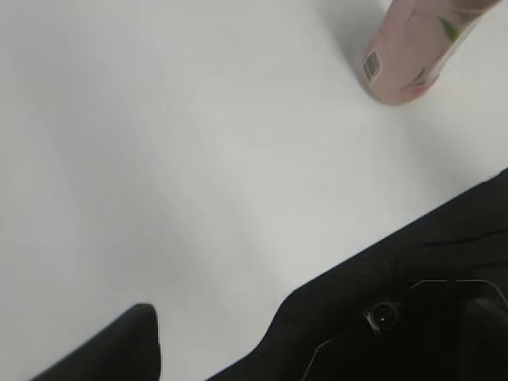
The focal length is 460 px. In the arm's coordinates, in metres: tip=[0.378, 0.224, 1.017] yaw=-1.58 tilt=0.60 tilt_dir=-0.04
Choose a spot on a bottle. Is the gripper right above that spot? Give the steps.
Bottle: pixel (425, 25)
Spot straight below the gripper: (297, 318)
Error right in the image ≈ 0.083 m
Error up in the image ≈ 0.198 m
Image right, in the arm's axes = (cos(yaw), sin(yaw)) = (cos(-1.58), sin(-1.58)) = (-0.009, -1.000)
Image up, in the arm's axes = (-sin(yaw), cos(yaw)) = (1.000, -0.009)
Move = error right × image right + error up × image up = 0.083 × (-0.009, -1.000) + 0.198 × (1.000, -0.009) = (0.197, -0.085) m
Goal = tip + move = (0.378, 0.224) + (0.197, -0.085) = (0.575, 0.139) m
Length of the move = √(0.197² + (-0.085)²) = 0.215 m
Lined up (within 0.02 m)? 0.215 ≥ 0.02, so no
